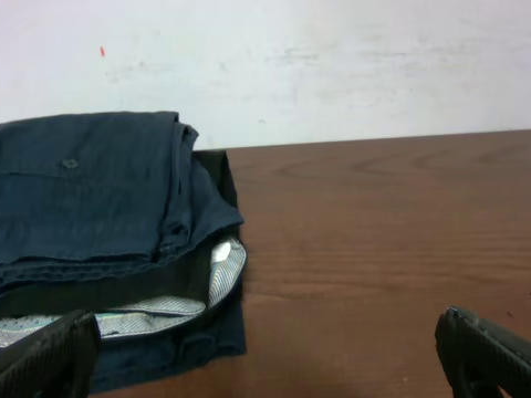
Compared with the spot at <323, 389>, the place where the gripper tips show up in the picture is higher.
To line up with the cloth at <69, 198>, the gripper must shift left.
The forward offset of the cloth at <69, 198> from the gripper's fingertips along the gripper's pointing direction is 194 millimeters.
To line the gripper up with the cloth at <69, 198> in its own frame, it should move 165 millimeters left and 57 millimeters down.
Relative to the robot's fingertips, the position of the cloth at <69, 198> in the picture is higher.
